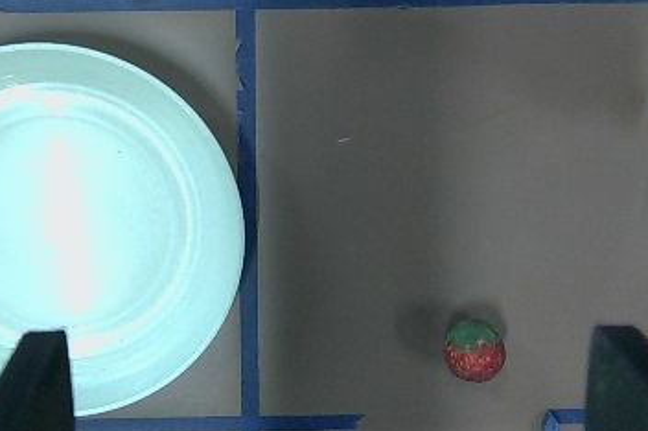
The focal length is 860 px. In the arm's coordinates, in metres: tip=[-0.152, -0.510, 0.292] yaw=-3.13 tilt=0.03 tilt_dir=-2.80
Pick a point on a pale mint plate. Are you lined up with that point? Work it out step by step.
Pale mint plate: at (39, 188)
Where the gripper would land: (283, 109)
Offset right in the image ≈ -0.127 m
Offset up in the image ≈ -0.039 m
Image right, in the arm's axes = (cos(yaw), sin(yaw)) = (cos(-3.13), sin(-3.13)) = (-1.000, -0.012)
Image up, in the arm's axes = (-sin(yaw), cos(yaw)) = (0.012, -1.000)
Move = offset right × image right + offset up × image up = -0.127 × (-1.000, -0.012) + (-0.039) × (0.012, -1.000) = (0.127, 0.041) m
Target = tip + move = (-0.152, -0.510) + (0.127, 0.041) = (-0.025, -0.469) m
Distance to move = √(0.127² + 0.041²) = 0.133 m
Lined up (within 0.02 m)? 0.133 ≥ 0.02, so no
